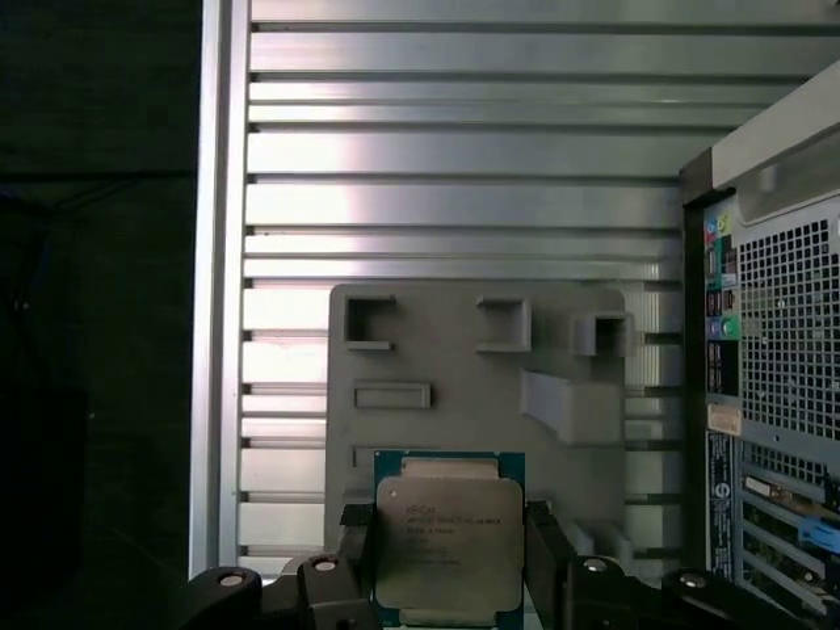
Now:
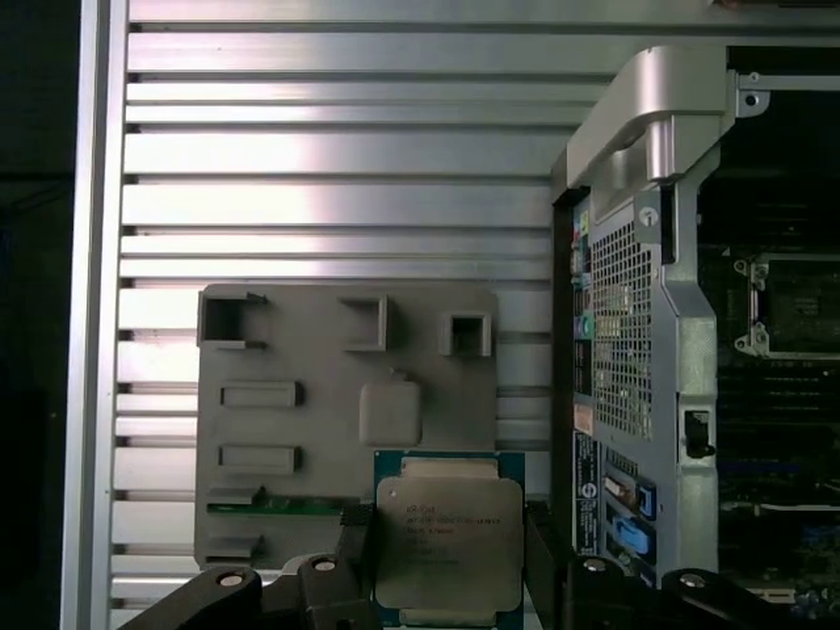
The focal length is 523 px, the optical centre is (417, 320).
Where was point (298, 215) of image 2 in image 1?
[421, 216]
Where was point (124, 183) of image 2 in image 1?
[246, 182]
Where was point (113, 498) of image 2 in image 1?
[239, 499]
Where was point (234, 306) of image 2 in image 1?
[364, 307]
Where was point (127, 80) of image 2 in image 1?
[249, 80]
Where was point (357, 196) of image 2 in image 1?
[478, 196]
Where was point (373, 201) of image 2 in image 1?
[499, 202]
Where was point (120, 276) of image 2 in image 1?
[243, 276]
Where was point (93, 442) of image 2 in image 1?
[219, 443]
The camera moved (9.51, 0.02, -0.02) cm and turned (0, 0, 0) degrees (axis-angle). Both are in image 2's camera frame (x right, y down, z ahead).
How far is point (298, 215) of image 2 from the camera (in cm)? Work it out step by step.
Same point in image 1: (421, 216)
Lens distortion: small
Without the rotation = (421, 216) rotated by (0, 0, 0) degrees = (421, 216)
Parallax in x = 421 - 298 = 123 px
Pixels from centre = 421 - 417 = 4 px
Depth = (focal length · move right - pixels from centre · move ahead) / parallax = (523 · 9.51 - 4 · (-0.02)) / 123 = (4973.73 - (-0.08)) / 123 = 4973.81 / 123 = 40.4 cm
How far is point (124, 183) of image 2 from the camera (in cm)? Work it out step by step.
Same point in image 1: (246, 182)
Lens distortion: small
Without the rotation = (246, 182) rotated by (0, 0, 0) degrees = (246, 182)
Parallax in x = 246 - 124 = 122 px
Pixels from centre = 246 - 417 = -171 px
Depth = (focal length · move right - pixels from centre · move ahead) / parallax = (523 · 9.51 - (-171) · (-0.02)) / 122 = (4973.73 - 3.42) / 122 = 4970.31 / 122 = 40.7 cm
